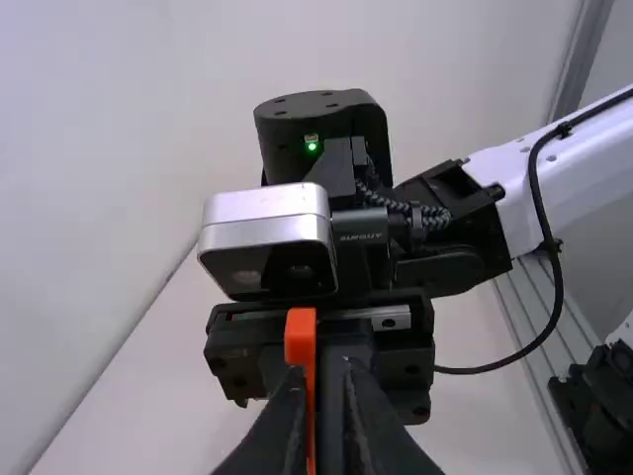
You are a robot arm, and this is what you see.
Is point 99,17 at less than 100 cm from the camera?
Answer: Yes
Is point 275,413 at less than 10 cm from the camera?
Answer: Yes
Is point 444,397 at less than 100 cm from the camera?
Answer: Yes
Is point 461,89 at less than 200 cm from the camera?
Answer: Yes
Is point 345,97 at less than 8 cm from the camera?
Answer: No
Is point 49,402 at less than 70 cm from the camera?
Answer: Yes
